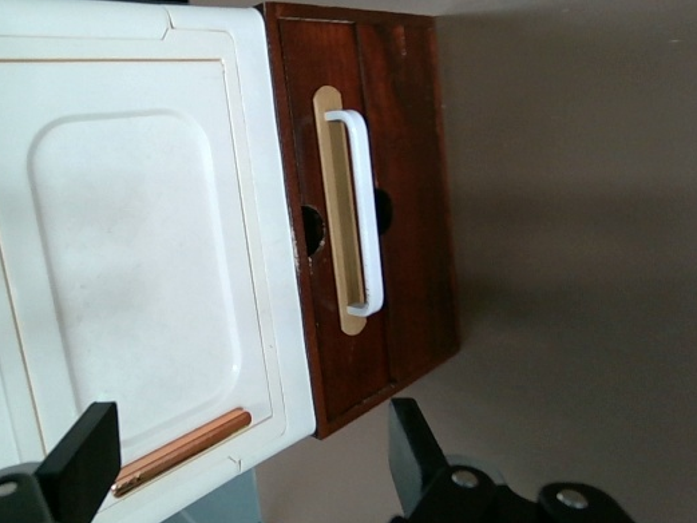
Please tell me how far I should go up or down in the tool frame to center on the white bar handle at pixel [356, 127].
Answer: 0.084m up
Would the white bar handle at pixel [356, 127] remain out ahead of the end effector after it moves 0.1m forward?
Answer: Yes
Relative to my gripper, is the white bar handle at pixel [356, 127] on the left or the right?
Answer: right
